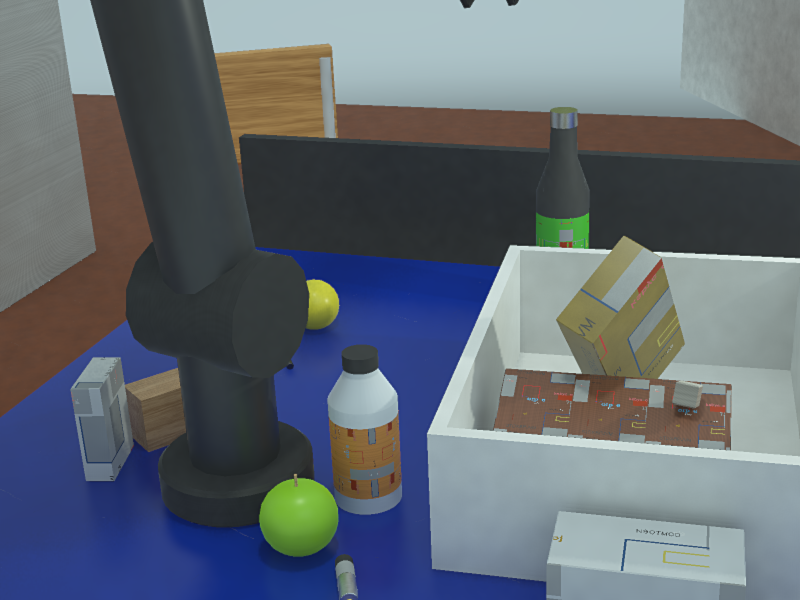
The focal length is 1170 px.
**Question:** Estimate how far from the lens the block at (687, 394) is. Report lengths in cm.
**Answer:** 95 centimeters.

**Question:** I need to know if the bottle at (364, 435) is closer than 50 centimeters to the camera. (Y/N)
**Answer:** N.

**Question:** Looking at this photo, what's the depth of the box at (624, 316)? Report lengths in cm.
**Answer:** 98 centimeters.

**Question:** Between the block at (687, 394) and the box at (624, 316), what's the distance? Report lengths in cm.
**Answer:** 8 centimeters.

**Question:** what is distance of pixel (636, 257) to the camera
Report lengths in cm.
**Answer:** 98 centimeters.

